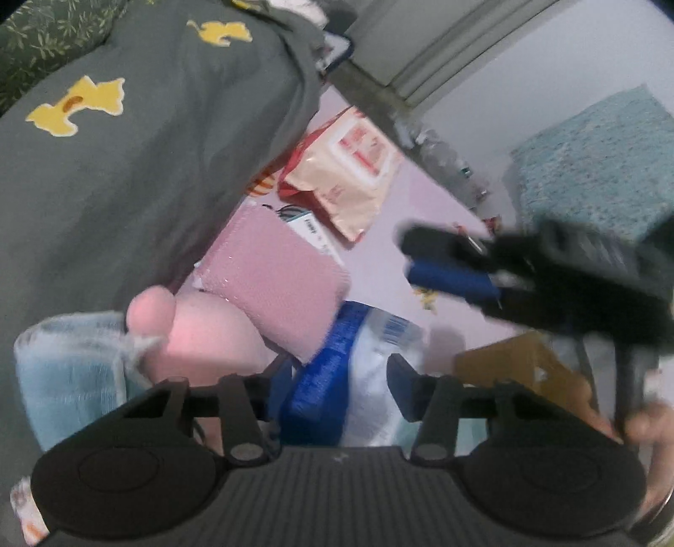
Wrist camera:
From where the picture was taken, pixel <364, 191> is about 312 mm away.
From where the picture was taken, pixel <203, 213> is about 206 mm away.
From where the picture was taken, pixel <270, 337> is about 211 mm away.
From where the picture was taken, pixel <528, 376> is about 282 mm away.
